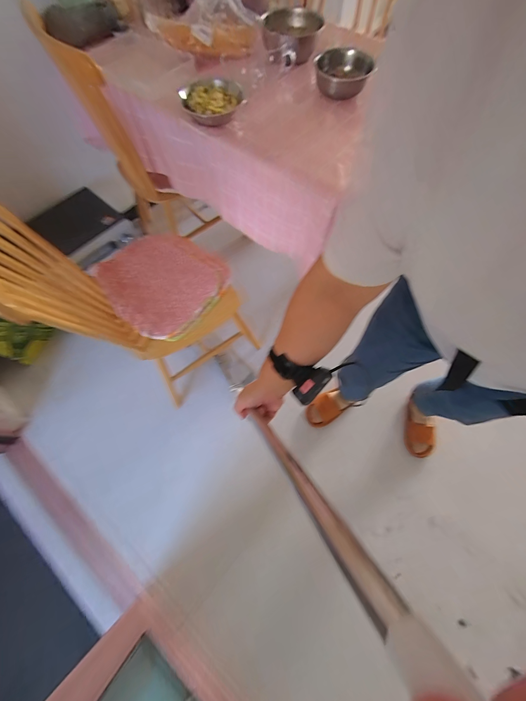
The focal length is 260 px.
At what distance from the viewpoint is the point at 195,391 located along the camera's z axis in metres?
1.19

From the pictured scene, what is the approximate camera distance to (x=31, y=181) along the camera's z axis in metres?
1.14

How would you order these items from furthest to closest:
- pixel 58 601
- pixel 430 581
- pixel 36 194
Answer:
pixel 36 194 > pixel 58 601 > pixel 430 581

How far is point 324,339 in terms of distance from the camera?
382mm

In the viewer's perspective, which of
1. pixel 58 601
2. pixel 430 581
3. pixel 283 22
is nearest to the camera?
pixel 283 22

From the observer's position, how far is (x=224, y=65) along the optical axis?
91.6 cm

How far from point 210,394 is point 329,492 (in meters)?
0.65

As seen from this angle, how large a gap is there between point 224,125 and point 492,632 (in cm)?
177.1

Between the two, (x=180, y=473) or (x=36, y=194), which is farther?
(x=36, y=194)

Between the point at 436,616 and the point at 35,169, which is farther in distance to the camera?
the point at 35,169

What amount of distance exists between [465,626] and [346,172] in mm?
1462

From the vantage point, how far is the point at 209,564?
933 mm

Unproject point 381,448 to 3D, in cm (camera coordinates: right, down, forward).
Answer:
(51.1, 42.4, 114.2)

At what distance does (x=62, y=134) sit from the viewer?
3.372 ft

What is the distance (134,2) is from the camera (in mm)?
1037

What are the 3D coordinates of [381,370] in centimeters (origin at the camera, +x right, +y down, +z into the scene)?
(28.9, 4.9, 64.3)

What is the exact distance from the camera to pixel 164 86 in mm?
817

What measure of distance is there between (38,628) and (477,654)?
1.55 metres

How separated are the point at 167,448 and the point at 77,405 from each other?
1.346 feet

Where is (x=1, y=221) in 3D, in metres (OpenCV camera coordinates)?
(-0.619, -0.304, 0.626)

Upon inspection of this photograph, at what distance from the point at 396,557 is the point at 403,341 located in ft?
2.86

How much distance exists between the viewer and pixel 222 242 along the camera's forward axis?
4.585 feet

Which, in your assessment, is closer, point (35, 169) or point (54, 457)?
point (54, 457)
